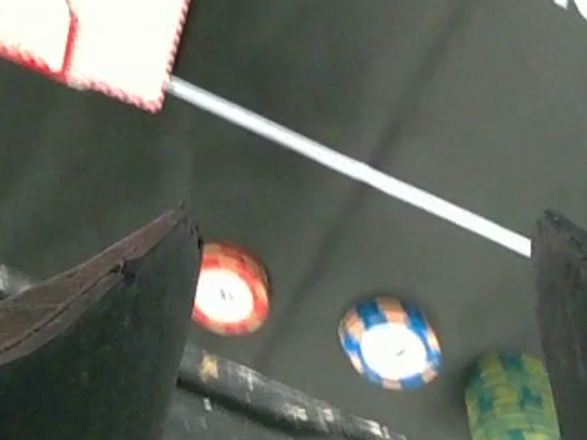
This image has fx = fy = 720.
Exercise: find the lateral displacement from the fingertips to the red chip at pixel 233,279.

0.057 meters to the left

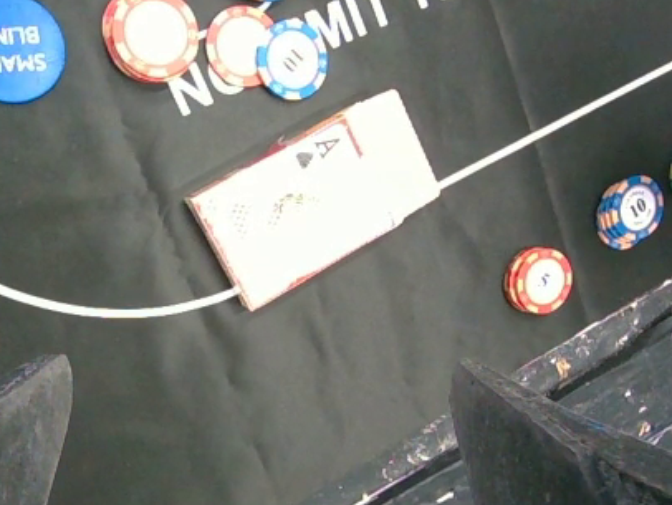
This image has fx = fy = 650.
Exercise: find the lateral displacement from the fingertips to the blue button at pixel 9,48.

0.118 meters to the left

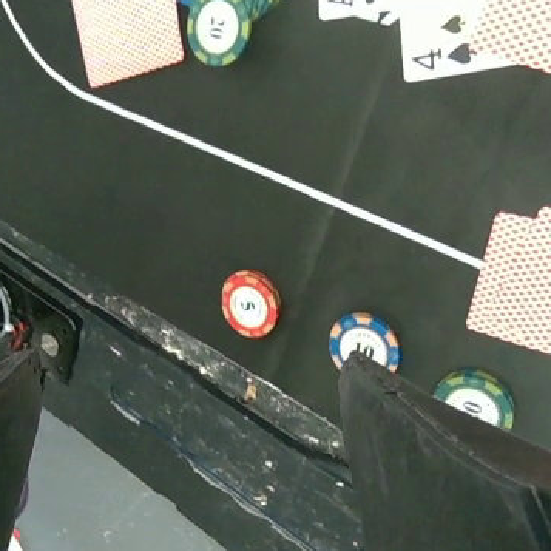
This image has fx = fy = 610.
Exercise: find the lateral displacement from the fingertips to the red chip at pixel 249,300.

0.036 meters to the right

